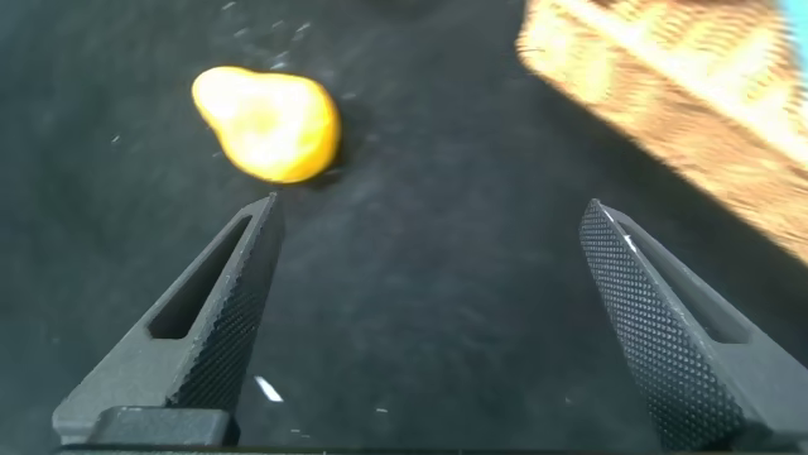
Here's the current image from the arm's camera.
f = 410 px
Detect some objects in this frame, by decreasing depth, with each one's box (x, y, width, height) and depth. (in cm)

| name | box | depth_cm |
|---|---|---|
| yellow pear | [192, 67, 148, 116] | 24.6 |
| woven wicker basket | [518, 0, 290, 263] | 18.0 |

